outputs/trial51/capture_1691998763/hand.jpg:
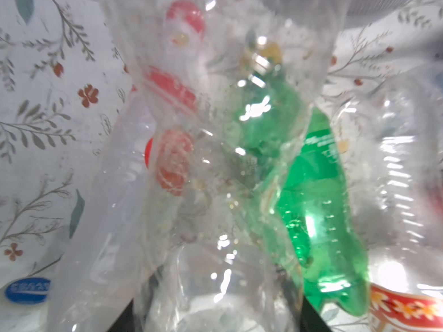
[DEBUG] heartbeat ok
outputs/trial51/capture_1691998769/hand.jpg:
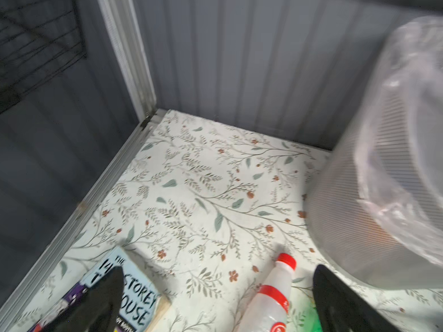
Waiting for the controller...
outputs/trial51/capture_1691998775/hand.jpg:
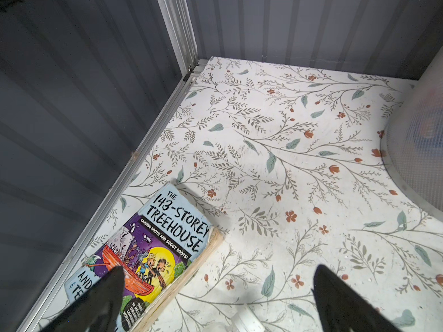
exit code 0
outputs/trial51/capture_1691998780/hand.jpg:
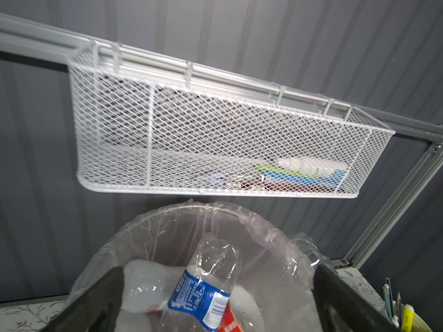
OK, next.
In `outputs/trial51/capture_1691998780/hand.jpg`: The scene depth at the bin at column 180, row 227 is 30.2 cm.
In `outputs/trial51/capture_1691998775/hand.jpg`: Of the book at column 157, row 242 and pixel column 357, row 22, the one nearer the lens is the book at column 157, row 242.
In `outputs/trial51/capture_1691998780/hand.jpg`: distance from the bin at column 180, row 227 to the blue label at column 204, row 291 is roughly 11.5 cm
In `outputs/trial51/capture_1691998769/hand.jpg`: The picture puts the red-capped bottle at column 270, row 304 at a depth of 26.3 cm.
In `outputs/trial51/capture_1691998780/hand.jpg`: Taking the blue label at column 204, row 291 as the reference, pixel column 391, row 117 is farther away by 21.2 cm.
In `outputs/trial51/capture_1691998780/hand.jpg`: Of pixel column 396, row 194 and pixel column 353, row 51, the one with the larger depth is pixel column 396, row 194.
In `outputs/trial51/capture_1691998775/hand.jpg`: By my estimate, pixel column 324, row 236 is 26.9 cm from the camera.
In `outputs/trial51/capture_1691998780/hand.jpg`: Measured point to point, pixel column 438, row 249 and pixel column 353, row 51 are 55.6 cm apart.
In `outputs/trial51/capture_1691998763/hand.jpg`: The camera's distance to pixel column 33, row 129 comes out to 14.9 cm.
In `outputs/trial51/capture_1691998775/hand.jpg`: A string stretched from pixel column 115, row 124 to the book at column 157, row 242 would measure 25.0 cm.
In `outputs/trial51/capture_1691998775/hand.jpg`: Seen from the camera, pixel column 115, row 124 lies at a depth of 38.7 cm.
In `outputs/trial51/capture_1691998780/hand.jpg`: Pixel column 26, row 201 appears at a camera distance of 30.1 cm.
